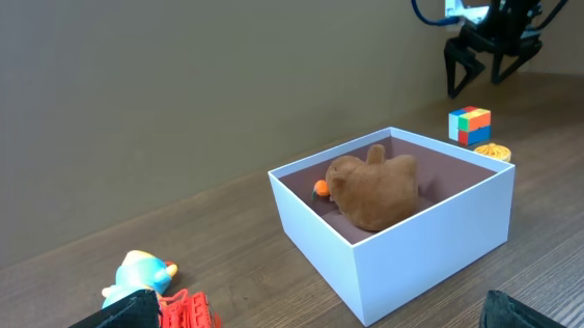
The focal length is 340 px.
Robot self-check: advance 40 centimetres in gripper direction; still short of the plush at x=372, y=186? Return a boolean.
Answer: false
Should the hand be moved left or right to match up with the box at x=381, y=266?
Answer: right
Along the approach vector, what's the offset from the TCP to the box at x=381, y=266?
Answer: about 147 millimetres
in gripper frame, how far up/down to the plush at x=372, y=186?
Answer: down: 98 millimetres
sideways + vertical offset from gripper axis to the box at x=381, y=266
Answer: right: 49 millimetres, down: 105 millimetres
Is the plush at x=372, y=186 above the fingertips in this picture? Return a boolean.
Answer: true
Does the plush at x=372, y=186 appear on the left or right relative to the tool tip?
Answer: right
